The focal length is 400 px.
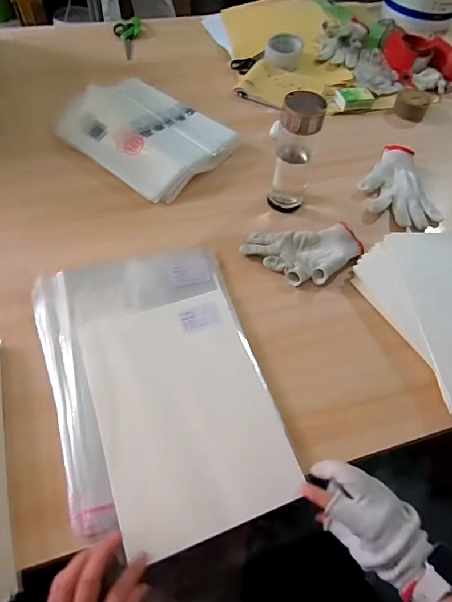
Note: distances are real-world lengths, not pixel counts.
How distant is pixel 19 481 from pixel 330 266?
1.631ft

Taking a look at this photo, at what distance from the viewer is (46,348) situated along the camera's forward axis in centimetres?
53.8

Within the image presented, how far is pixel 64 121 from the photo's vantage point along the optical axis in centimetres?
76.9

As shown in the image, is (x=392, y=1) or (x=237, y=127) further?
(x=392, y=1)

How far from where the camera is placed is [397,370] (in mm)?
543

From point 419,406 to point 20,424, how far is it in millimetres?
502

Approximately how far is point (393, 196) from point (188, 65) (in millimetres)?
593

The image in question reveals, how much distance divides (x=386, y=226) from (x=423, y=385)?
0.296 m

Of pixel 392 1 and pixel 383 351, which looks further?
pixel 392 1

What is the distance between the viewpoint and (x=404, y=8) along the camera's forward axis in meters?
1.077

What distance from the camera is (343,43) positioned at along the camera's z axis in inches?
38.67

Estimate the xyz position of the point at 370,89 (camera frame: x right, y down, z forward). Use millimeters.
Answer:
(329, -483, 905)

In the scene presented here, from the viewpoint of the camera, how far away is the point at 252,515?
17.34 inches

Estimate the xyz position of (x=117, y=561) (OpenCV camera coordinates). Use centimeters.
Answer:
(-11.1, 26.7, 40.7)

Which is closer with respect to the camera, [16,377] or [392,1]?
[16,377]

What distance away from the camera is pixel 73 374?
516mm

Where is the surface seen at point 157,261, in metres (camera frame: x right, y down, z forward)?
(-0.103, -0.059, 0.602)

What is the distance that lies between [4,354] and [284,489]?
39.9 centimetres

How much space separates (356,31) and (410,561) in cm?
112.3

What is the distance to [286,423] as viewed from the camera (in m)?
0.503

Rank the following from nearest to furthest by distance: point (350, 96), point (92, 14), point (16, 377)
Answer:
point (16, 377)
point (350, 96)
point (92, 14)

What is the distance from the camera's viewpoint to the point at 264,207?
2.313 feet

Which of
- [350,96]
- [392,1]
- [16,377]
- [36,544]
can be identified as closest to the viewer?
[36,544]
